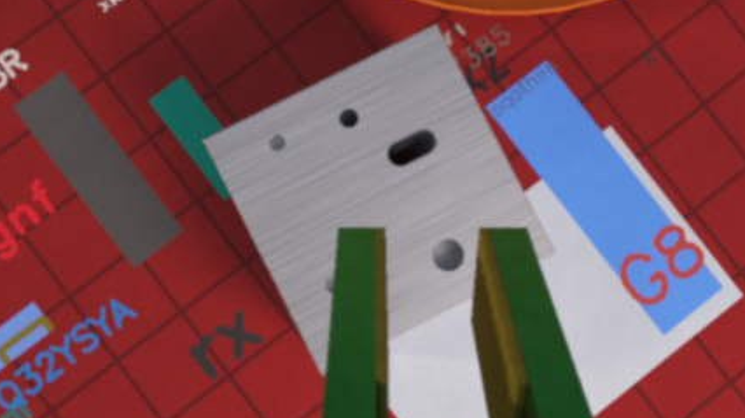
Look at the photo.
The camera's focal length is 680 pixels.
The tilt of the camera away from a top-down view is 3 degrees.
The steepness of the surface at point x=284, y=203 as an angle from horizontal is 0 degrees.
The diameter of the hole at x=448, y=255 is 0.01 m.
